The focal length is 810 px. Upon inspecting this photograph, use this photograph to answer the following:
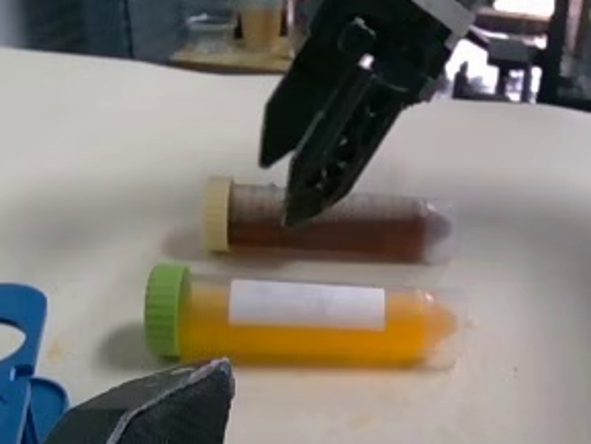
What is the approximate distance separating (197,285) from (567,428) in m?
0.141

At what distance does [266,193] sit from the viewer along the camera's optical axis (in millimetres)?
369

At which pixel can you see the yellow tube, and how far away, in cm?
(301,324), 29.0 cm

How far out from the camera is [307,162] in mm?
331

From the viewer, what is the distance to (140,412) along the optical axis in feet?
0.254

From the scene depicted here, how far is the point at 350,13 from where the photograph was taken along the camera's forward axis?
1.092ft

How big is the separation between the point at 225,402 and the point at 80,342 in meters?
0.228

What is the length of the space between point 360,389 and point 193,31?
1.111 meters

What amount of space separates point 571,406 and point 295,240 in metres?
0.146

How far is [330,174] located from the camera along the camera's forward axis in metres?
0.337

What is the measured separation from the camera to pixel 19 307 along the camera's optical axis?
0.250m

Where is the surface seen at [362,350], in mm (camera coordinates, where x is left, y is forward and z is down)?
(-25, 292, 47)

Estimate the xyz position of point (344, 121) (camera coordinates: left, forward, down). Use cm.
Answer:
(-2.1, 32.6, -3.9)

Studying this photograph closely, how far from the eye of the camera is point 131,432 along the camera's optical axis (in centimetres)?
7.5

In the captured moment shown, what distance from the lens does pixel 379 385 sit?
11.29 inches
